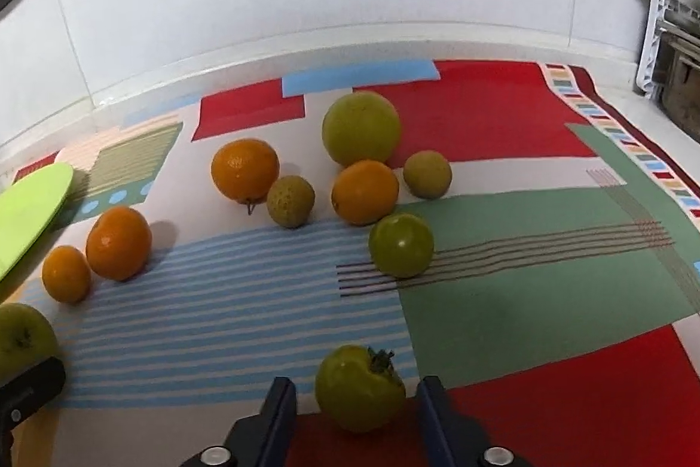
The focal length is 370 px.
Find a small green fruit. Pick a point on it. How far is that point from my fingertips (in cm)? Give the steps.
Where the fingertips would meet: at (359, 388), depth ≈ 12.9 cm
Small green fruit: at (292, 194), depth ≈ 17.9 cm
Forward = object depth − fingertip depth = 17.9 − 12.9 = 5.0 cm
Right of the fingertips ≈ -3.3 cm
Down from the fingertips ≈ -8.3 cm
Straight-line distance = √(forward² + right² + down²) = √(5.0² + (-3.3)² + (-8.3)²) = 10.2 cm
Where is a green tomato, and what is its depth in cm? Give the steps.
Location: (358, 387)
Edges: (343, 346), (373, 429)
Size in the image = √((373 − 343)² + (429 − 346)²) = 88 px
Actual size ≈ 2.8 cm
Distance from the camera = focal length × actual size ÷ size in the image = 370 × 2.8 ÷ 88 = 11.8 cm
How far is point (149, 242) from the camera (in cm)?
17.6
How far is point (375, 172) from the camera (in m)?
0.174
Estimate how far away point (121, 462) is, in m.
0.112
